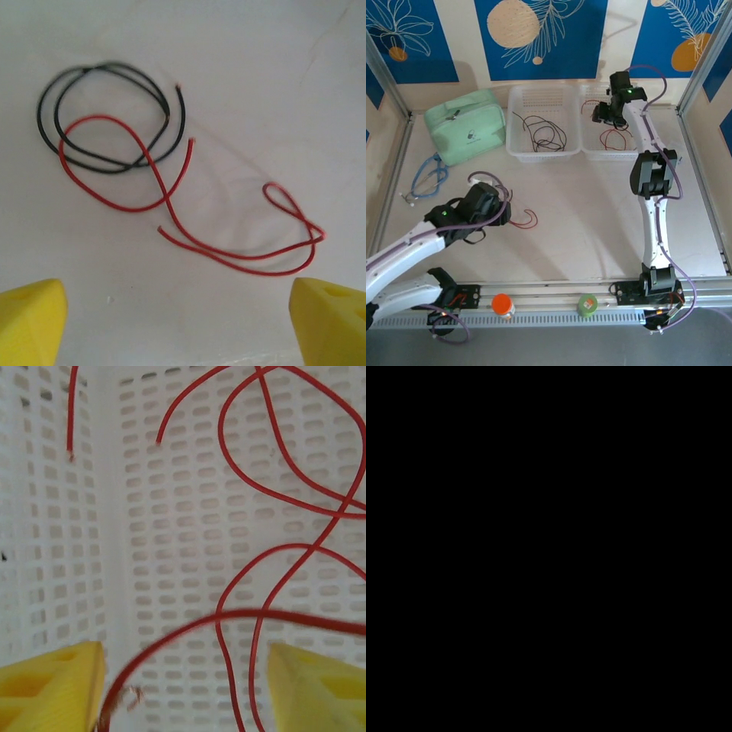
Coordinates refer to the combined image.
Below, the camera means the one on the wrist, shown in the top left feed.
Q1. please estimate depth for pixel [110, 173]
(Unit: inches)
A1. Depth: 8.6 in.

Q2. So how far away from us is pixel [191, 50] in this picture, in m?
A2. That's 0.249 m.

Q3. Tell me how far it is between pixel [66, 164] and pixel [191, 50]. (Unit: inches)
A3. Around 5.4 in, point to point.

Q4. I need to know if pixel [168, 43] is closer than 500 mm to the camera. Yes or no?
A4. yes

